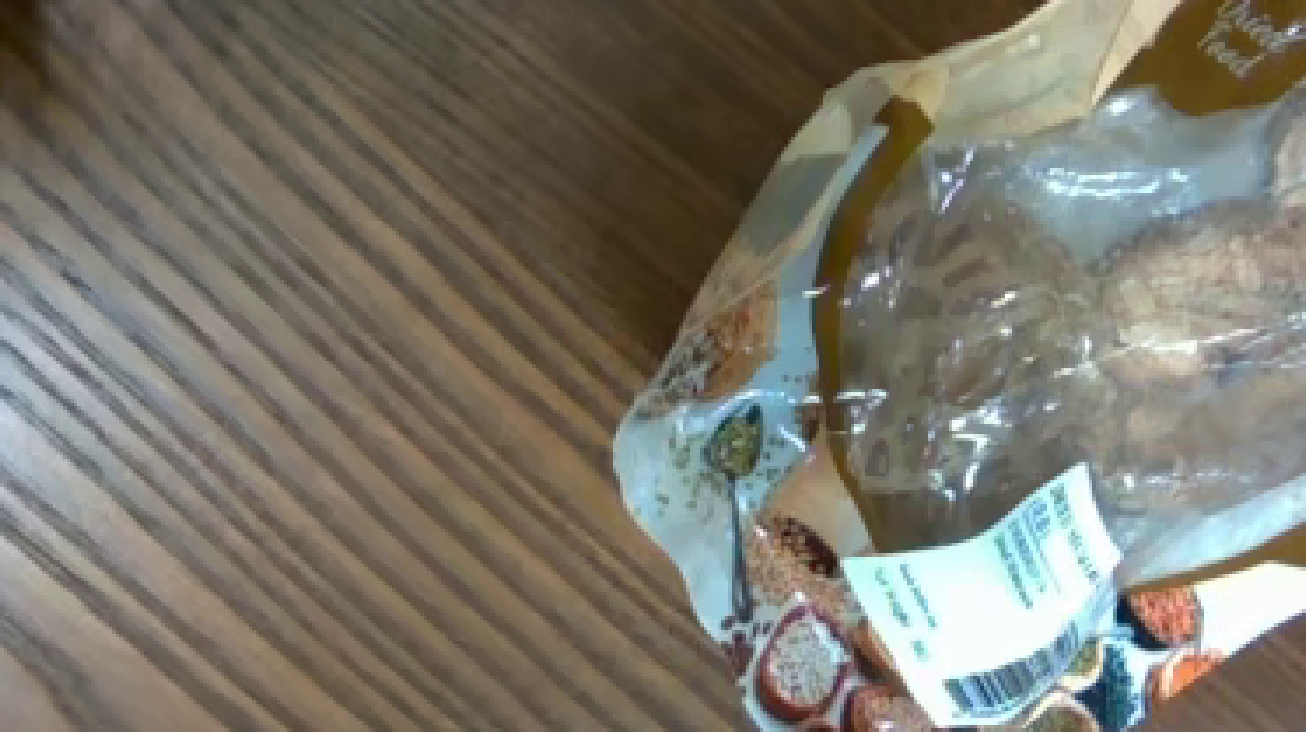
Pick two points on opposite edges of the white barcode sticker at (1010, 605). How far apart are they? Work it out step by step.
True size ≈ 3.7 cm
Endpoints: (890, 654), (1113, 563)
Size in pixels = √((1113 - 890)² + (654 - 563)²) = 241 px
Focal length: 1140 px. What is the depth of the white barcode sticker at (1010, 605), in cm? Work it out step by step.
Depth = focal length · true size / size in pixels = 1140 · 3.7 / 241 = 17.5 cm
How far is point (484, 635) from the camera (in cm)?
20.3
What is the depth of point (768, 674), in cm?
18.6
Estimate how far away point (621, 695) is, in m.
0.21
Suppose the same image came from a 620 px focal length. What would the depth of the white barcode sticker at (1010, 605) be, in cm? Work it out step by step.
Depth = focal length · true size / size in pixels = 620 · 3.7 / 241 = 9.5 cm
